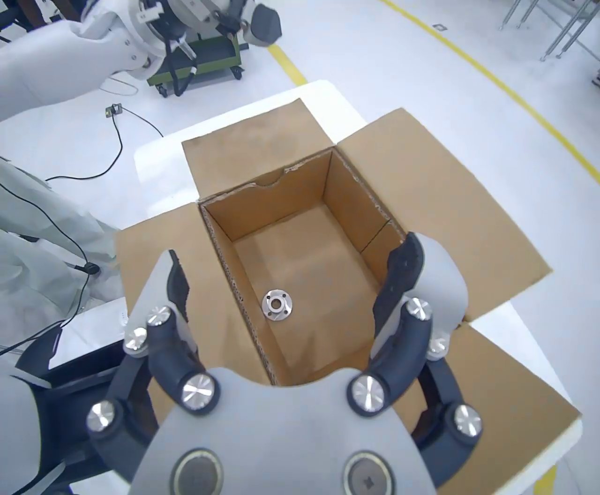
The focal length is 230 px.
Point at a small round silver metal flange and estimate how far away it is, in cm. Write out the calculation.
Location: (277, 305)
Edges: (277, 289), (277, 320)
Span in the image = 320 - 289 = 31 px
True span ~ 5.6 cm
Depth = focal length * true span / span in the image = 230 * 5.6 / 31 = 41.5 cm
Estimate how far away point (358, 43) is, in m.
1.76
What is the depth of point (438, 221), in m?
0.28
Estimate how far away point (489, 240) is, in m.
0.26
